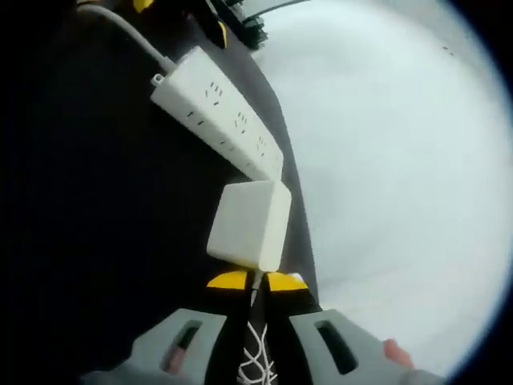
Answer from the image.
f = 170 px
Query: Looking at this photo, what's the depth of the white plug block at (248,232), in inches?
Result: Roughly 4.6 inches
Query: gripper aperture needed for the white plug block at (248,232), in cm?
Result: Roughly 5.7 centimeters
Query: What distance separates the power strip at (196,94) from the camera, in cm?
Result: Roughly 11.1 centimeters
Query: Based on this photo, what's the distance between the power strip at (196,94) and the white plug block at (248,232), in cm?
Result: Roughly 11.3 centimeters
